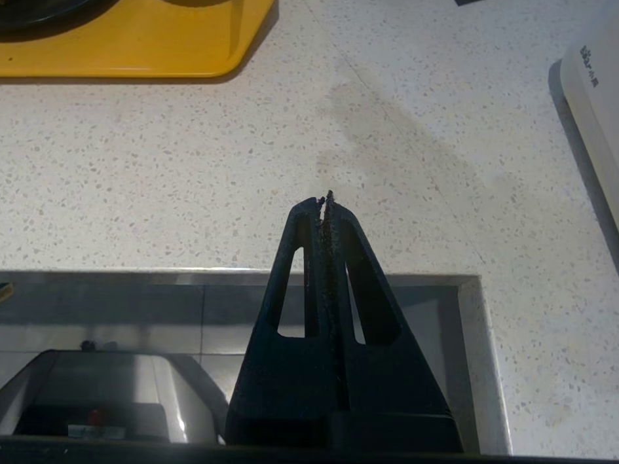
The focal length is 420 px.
What depth does the camera see the spot at (329, 184) at, in centimetres? Roughly is fine. Just the number.
Answer:
31
How far apart are the spot at (291, 143) and the spot at (440, 433) in real space, point to point, in centimetres? Roughly is fine. Just the number.
Answer:
27
Which sits closer to the camera, the spot at (218, 331) or the spot at (359, 190), in this frame?
Answer:
spot at (359, 190)
The spot at (440, 433) or the spot at (291, 143): which one is nearer the camera?
Answer:
spot at (440, 433)
